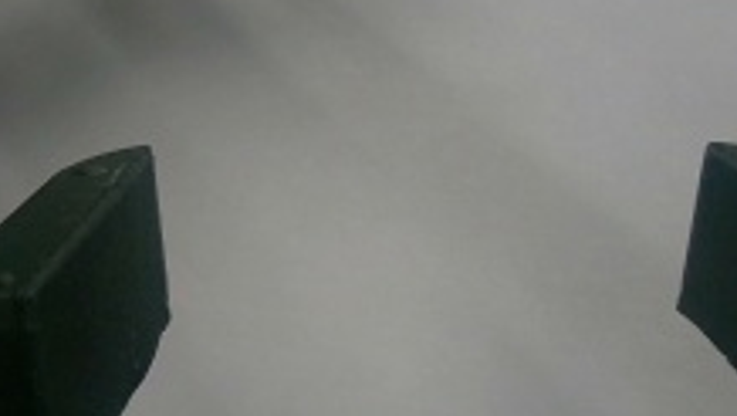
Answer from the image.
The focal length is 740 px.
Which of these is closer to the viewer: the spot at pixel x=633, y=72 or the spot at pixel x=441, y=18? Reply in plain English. The spot at pixel x=633, y=72 is the nearer one.
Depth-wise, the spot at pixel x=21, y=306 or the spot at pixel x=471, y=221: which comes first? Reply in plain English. The spot at pixel x=21, y=306 is closer.
